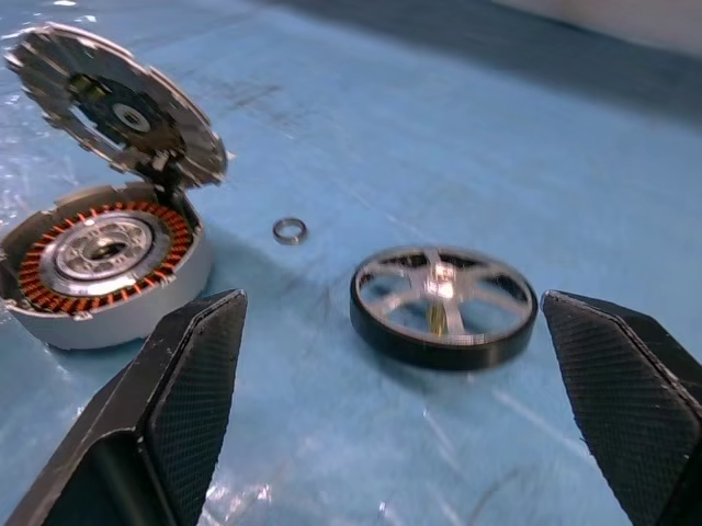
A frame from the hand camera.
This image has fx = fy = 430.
camera depth of the spot at pixel (668, 456) (mm): 63
depth of the spot at pixel (168, 361) (mm): 69
the spot at pixel (352, 259) depth from viewpoint (mm): 246
farther item, the spot at pixel (506, 178) vs the spot at pixel (464, 294): spot at pixel (506, 178)
depth to the spot at pixel (281, 267) (mm): 241
true distance the spot at pixel (281, 267) to the spot at pixel (506, 178) (mm): 171
the spot at pixel (317, 107) observed depth (mm): 365
